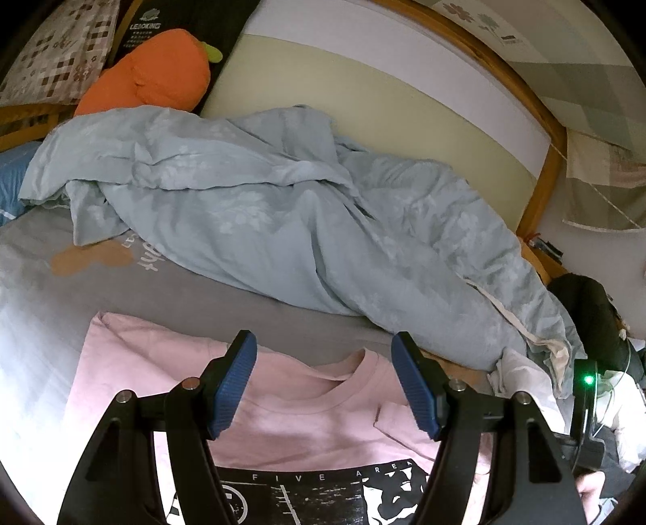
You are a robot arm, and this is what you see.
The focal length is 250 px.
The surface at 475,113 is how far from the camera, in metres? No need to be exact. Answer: About 0.70 metres
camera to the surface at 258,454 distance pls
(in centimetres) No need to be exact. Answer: About 16 centimetres
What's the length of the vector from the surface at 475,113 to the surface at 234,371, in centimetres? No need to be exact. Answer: About 111 centimetres
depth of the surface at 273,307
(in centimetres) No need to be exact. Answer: About 34 centimetres
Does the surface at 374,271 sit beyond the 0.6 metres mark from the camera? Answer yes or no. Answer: No
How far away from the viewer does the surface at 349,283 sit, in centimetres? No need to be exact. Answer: About 35 centimetres
